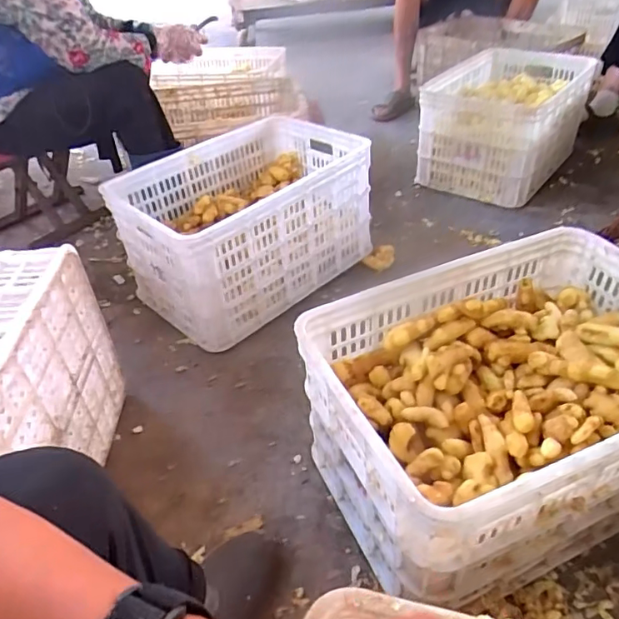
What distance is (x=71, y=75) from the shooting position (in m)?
1.188

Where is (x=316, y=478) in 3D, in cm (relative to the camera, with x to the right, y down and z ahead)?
(1.1, 27.7, 86.1)

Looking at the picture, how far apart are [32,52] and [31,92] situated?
0.107 m

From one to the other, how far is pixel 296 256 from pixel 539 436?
0.647 m

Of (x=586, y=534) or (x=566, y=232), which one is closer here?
(x=586, y=534)

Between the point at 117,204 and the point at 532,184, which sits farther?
the point at 532,184

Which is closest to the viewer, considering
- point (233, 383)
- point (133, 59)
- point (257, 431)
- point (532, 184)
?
point (257, 431)

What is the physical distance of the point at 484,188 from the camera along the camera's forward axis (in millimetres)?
1503

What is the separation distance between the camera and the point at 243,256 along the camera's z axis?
41.05 inches

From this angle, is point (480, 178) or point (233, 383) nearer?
point (233, 383)

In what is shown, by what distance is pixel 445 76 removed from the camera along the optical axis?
1.639 meters

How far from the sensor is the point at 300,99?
5.205 ft

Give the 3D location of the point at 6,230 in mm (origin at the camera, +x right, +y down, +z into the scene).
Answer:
(-901, -235, 1562)

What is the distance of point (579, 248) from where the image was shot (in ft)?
2.798

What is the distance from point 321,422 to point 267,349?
0.332m

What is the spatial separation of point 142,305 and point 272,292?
34.7cm

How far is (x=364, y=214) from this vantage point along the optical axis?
4.166ft

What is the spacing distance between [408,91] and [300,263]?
1.354 metres

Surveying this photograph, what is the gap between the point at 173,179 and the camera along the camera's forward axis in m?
1.233

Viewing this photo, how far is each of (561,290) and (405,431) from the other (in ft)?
1.314

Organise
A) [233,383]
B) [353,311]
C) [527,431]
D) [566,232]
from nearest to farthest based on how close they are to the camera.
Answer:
[527,431], [353,311], [566,232], [233,383]

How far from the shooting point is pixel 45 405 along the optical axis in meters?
0.726

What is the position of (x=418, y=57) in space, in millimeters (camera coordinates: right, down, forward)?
(427, -987, 2055)
